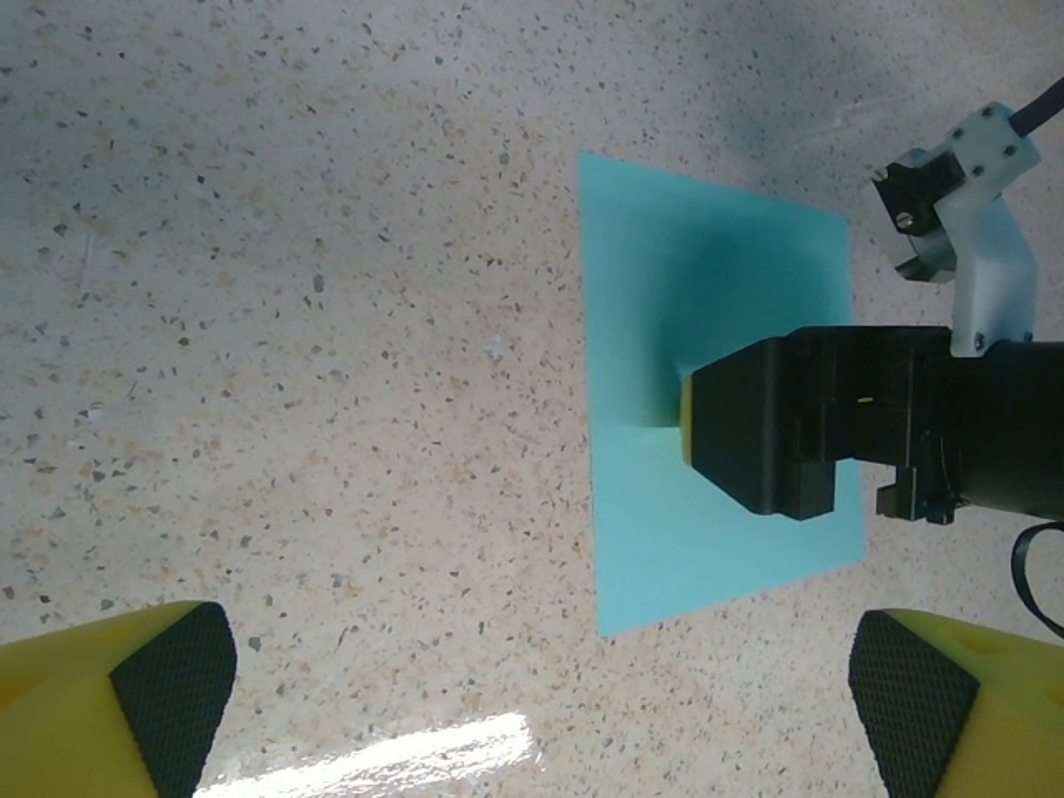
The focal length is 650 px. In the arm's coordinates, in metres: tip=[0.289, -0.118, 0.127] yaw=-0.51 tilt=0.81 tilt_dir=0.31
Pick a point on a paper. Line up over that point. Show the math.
Paper: at (700, 270)
Where the gripper would land: (307, 542)
Gap right in the image ≈ 0.168 m
Gap up in the image ≈ 0.110 m
Image right, in the arm's axes = (cos(yaw), sin(yaw)) = (cos(-0.51), sin(-0.51)) = (0.873, -0.488)
Image up, in the arm's axes = (-sin(yaw), cos(yaw)) = (0.488, 0.873)
Move = gap right · image right + gap up · image up = 0.168 · (0.873, -0.488) + 0.110 · (0.488, 0.873) = (0.200, 0.014) m
Goal = tip + move = (0.289, -0.118) + (0.200, 0.014) = (0.489, -0.104) m
Length of the move = √(0.200² + 0.014²) = 0.200 m
Lined up before the move (within 0.02 m)? 0.200 ≥ 0.02, so no
